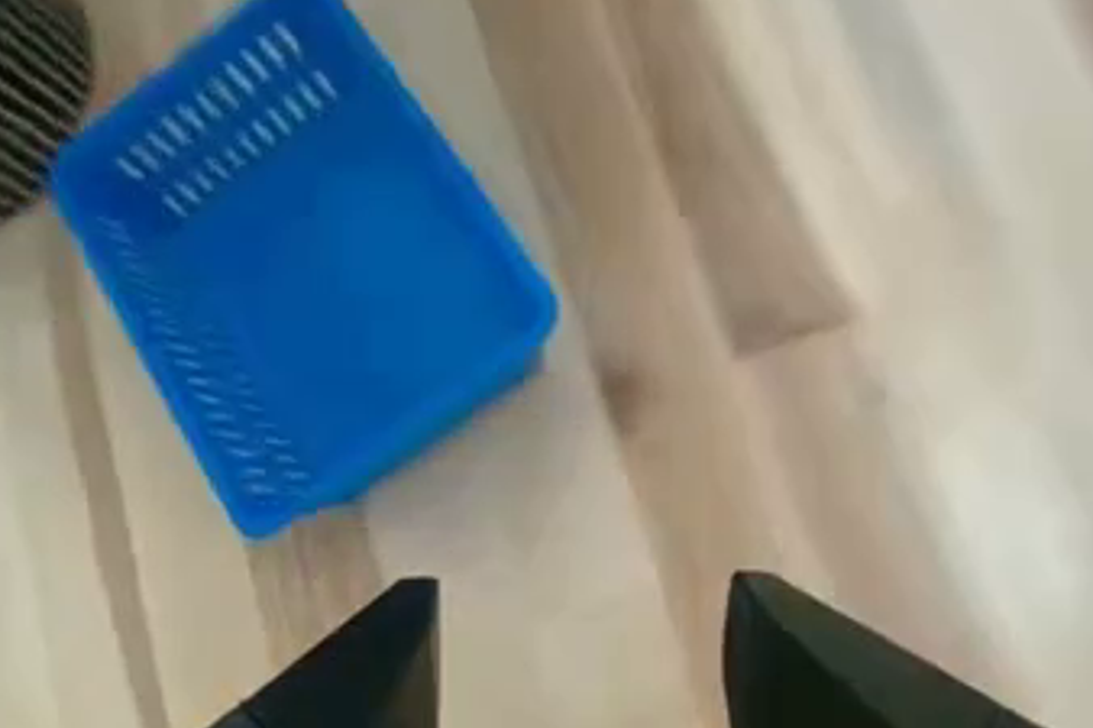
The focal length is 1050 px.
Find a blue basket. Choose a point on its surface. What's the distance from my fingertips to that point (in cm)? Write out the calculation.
Where the fingertips would meet: pixel (579, 620), depth ≈ 10.9 cm
Blue basket: pixel (324, 286), depth ≈ 39.0 cm
Ahead = object depth − fingertip depth = 39.0 − 10.9 = 28.1 cm
Right of the fingertips ≈ -6.7 cm
Down from the fingertips ≈ -7.6 cm
Straight-line distance = √(ahead² + right² + down²) = √(28.1² + (-6.7)² + (-7.6)²) = 29.9 cm
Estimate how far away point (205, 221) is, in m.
0.41
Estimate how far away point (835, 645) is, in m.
0.09
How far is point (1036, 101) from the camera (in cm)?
33.7
